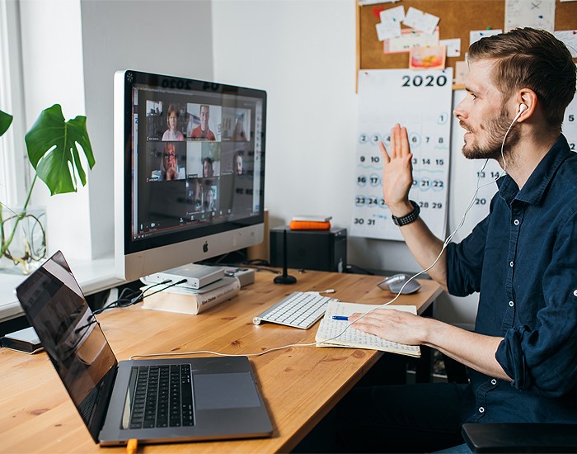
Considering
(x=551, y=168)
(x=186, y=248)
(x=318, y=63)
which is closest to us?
(x=551, y=168)

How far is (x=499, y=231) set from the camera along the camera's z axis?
1574mm

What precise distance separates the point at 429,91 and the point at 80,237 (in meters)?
1.34

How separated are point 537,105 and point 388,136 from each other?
39.1 inches

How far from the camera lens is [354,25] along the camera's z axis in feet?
7.82

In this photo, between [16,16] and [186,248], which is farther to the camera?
[16,16]

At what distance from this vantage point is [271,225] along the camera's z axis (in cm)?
267

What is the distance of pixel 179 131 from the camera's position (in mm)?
1599

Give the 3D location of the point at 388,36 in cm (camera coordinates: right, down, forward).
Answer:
(37, -71, 230)

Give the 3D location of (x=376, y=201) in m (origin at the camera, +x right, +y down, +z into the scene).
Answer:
(0.34, -0.10, 2.39)

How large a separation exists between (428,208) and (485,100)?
0.90 m

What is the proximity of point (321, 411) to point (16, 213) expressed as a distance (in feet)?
3.80

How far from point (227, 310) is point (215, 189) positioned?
0.35 m

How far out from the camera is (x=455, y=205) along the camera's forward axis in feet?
7.52

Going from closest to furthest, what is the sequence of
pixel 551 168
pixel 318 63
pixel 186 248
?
pixel 551 168 < pixel 186 248 < pixel 318 63

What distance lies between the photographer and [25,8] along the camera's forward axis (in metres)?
2.06

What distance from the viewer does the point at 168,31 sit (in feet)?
7.89

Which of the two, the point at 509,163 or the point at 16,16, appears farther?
the point at 16,16

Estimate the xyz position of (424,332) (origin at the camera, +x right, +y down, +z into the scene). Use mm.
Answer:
(298, 231, 1362)

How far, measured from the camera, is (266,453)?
3.02 feet

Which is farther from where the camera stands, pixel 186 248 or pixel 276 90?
pixel 276 90

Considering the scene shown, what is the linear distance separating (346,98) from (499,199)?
981mm

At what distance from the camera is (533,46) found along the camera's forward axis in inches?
54.3
